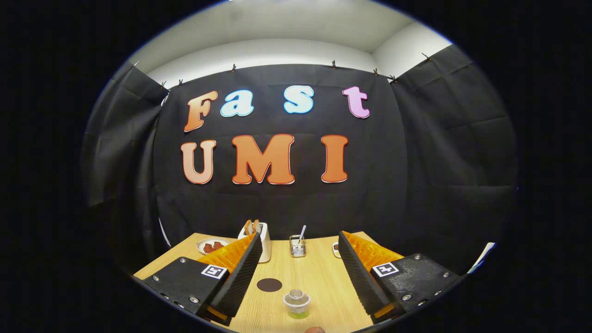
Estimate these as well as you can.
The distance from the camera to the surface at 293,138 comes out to 30.5 inches.
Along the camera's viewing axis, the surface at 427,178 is 26.7 inches out.
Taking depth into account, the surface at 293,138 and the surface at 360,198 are 20.8 inches apart.
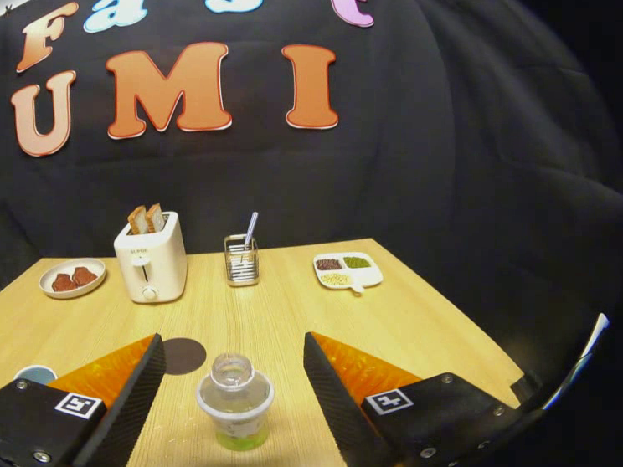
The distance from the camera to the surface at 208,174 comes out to 25.7 inches.
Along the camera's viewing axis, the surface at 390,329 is 17.3 inches out.
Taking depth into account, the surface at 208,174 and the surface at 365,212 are 18.2 inches apart.
